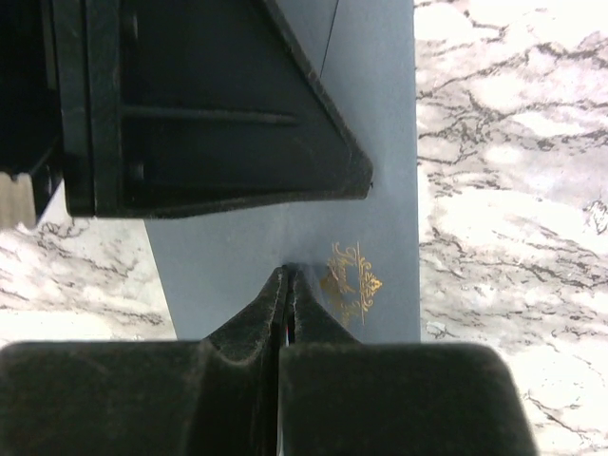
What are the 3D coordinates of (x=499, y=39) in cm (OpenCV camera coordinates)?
(5.8, -5.7, 11.1)

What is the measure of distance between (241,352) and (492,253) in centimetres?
10.3

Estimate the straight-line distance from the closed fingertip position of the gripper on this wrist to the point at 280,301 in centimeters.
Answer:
4.0

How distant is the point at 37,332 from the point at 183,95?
7.23 inches

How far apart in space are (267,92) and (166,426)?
3.30 inches

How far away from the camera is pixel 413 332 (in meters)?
0.153

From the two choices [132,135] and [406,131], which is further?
[406,131]

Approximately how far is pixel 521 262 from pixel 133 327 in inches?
6.87

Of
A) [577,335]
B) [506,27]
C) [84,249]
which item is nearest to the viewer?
[506,27]

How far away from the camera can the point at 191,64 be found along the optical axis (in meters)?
0.086

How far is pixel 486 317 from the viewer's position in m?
0.144

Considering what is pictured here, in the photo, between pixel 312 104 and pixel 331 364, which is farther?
pixel 312 104

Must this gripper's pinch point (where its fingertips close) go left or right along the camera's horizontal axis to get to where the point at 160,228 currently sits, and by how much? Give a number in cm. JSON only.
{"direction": "left", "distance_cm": 5.7}

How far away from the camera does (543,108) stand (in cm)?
11.5

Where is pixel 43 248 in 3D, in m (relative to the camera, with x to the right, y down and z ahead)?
(-0.126, 0.009, 0.176)

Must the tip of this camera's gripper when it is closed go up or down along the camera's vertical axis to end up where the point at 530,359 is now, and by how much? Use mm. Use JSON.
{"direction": "down", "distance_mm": 32}

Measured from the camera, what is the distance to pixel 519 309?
140 mm

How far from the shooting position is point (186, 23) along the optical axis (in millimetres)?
82

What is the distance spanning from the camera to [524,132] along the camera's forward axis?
11.8 cm

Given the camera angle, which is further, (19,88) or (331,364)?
(19,88)

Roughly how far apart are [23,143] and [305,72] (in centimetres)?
6.5

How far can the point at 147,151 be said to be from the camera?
0.089 m

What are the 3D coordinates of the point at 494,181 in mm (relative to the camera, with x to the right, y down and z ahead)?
(64, -17, 126)

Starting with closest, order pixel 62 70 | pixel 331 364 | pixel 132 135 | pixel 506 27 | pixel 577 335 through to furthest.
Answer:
pixel 331 364 → pixel 62 70 → pixel 132 135 → pixel 506 27 → pixel 577 335

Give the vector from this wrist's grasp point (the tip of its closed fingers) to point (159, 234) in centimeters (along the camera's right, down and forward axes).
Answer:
(-5.8, -1.8, 1.0)

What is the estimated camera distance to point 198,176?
0.318ft
